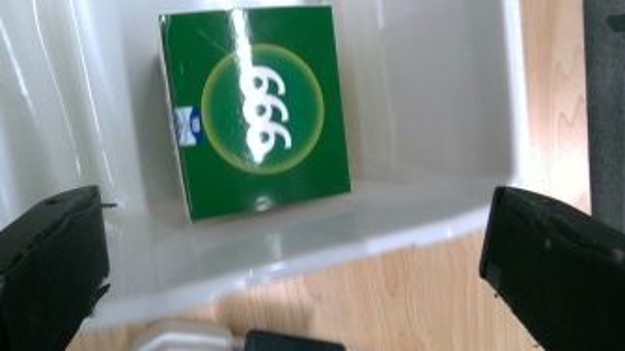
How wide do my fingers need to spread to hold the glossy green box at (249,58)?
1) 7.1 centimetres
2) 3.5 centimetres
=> 1
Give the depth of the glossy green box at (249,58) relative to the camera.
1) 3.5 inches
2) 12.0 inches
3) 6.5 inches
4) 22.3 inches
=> 3
